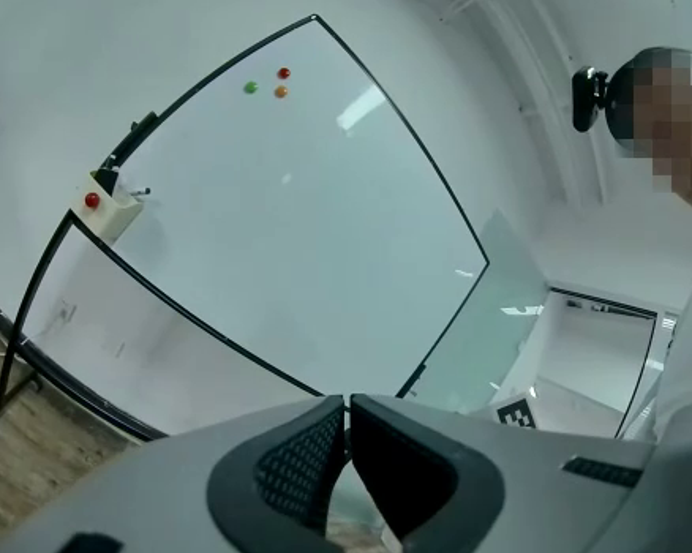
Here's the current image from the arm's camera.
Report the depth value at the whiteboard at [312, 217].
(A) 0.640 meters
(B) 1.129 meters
A
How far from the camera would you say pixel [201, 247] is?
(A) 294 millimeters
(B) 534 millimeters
B
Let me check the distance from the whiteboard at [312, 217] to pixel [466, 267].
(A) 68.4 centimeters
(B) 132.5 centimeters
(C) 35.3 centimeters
A
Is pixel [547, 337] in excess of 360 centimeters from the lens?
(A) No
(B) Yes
A
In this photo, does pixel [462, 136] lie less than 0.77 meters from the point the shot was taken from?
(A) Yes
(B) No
B
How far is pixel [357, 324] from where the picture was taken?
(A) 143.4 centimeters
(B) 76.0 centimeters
B
